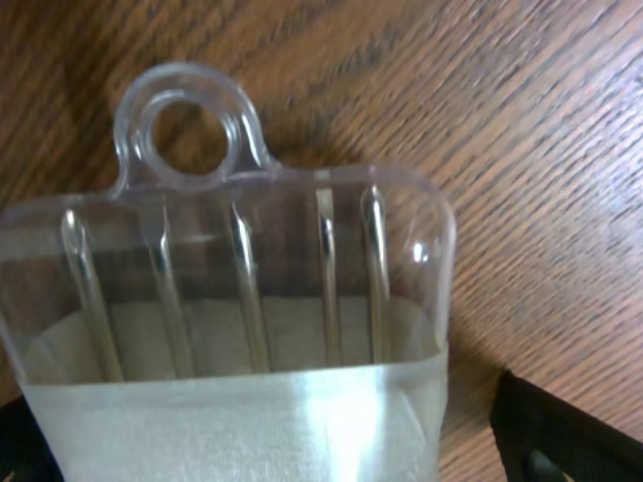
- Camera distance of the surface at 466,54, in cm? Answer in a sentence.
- Along the camera's viewing axis, the surface at 466,54 is 7 centimetres out.
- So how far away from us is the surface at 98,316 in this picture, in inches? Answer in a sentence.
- The surface at 98,316 has a depth from the camera of 3 inches.
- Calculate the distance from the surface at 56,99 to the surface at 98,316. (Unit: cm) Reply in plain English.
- Straight-line distance, the surface at 56,99 to the surface at 98,316: 4 centimetres.
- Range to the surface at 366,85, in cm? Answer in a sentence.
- The depth of the surface at 366,85 is 7 centimetres.
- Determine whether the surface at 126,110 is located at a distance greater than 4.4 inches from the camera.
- No.
